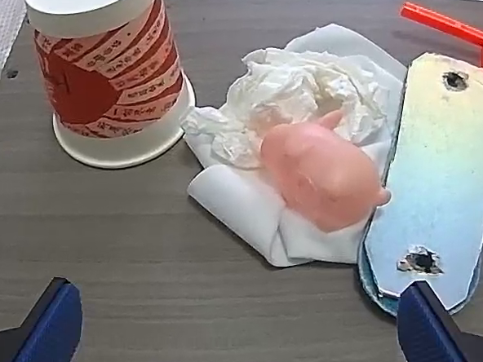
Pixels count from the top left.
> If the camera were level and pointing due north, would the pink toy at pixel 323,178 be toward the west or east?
east
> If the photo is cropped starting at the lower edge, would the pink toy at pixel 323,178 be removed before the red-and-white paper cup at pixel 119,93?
yes
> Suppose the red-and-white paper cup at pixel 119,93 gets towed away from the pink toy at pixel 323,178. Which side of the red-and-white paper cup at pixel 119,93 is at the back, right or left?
right
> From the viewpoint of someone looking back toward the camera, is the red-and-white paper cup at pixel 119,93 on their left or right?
right
